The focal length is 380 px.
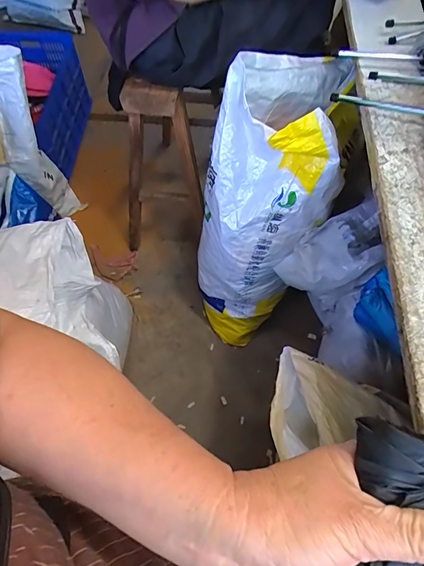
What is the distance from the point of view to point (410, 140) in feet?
1.96

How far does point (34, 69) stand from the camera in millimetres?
1754

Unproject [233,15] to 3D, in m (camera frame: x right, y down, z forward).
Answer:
(0.049, -0.602, 0.857)

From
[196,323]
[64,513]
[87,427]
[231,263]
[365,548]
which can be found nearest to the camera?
[365,548]

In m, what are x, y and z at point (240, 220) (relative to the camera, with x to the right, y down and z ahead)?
(0.067, -0.148, 0.901)

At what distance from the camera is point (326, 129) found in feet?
2.34

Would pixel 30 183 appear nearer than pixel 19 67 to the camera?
No

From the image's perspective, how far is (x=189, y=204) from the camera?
1336 millimetres

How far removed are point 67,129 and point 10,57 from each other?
2.575ft

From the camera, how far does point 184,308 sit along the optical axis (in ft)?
4.48

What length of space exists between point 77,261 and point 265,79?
0.60 metres

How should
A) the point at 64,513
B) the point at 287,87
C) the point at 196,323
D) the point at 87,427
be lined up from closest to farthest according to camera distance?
the point at 87,427
the point at 64,513
the point at 287,87
the point at 196,323

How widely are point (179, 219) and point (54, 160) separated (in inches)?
23.65

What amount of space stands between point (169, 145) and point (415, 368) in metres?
1.66

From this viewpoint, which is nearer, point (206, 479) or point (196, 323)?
point (206, 479)

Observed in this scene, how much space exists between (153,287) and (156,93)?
0.74 meters

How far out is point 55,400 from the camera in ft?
0.73

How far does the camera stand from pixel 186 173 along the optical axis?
1200 mm

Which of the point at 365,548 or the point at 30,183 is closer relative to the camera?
the point at 365,548

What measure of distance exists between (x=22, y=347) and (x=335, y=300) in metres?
0.92

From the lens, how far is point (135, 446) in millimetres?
206

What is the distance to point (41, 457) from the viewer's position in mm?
215

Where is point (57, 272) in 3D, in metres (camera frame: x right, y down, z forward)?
(-0.338, -0.023, 0.836)
